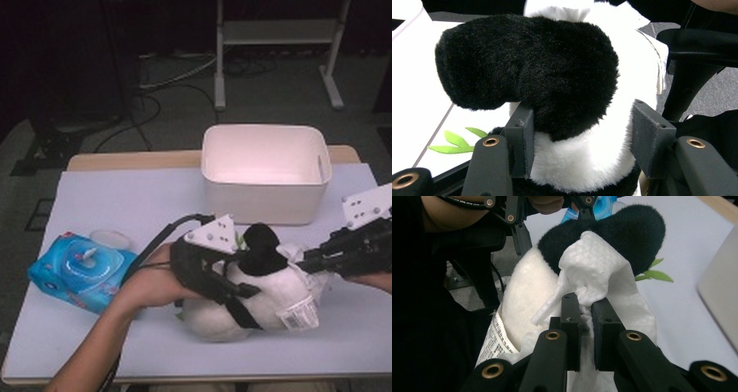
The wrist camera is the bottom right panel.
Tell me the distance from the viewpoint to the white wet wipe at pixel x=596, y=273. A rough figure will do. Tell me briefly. Looking through the camera, the white wet wipe at pixel x=596, y=273 is about 4 in away.
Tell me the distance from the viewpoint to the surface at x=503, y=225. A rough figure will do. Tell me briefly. Looking through the camera, the surface at x=503, y=225 is about 18 in away.
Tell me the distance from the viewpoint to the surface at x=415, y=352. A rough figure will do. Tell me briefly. Looking through the camera, the surface at x=415, y=352 is about 11 in away.
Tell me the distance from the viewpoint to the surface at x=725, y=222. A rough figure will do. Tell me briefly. Looking through the camera, the surface at x=725, y=222 is about 17 in away.
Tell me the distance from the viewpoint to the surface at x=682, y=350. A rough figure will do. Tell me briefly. Looking through the camera, the surface at x=682, y=350 is about 10 in away.
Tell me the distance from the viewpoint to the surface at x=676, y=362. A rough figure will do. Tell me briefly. Looking through the camera, the surface at x=676, y=362 is about 10 in away.
